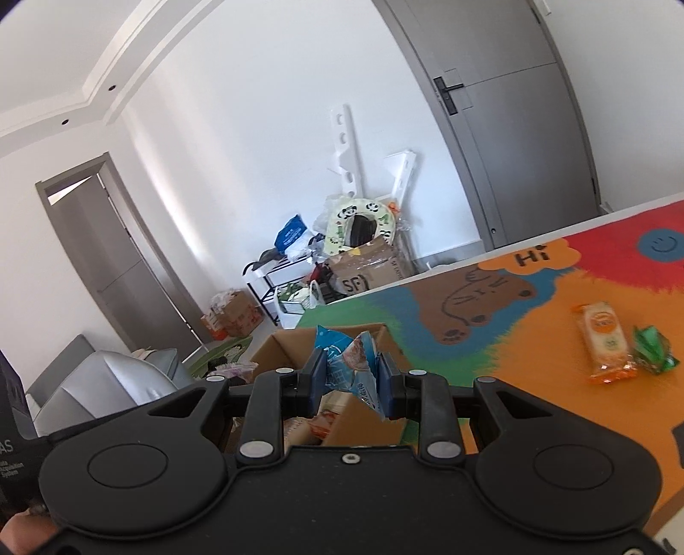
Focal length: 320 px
The surface at (449, 97) from the cartoon mat at (513, 308), distance (centimetres)? Roughly is fine.
155cm.
I want the one farther from the camera, the crumpled blue snack bag at (353, 363) or the orange packet at (605, 342).
The orange packet.
Measure the straight-line distance from the orange packet at (605, 342) to the crumpled blue snack bag at (353, 363). Report lengths in centimetres. Roughly is fine.
24cm.
How far is the surface at (201, 295) away from the surface at (470, 332) (centimetres)? Roughly is fine.
270cm.
Which object lies further away from the lens, the surface at (449, 97) or the cartoon mat at (513, 308)?
The surface at (449, 97).
Which is closer to the camera if you compare the surface at (313, 328) and the surface at (500, 77)?
The surface at (313, 328).
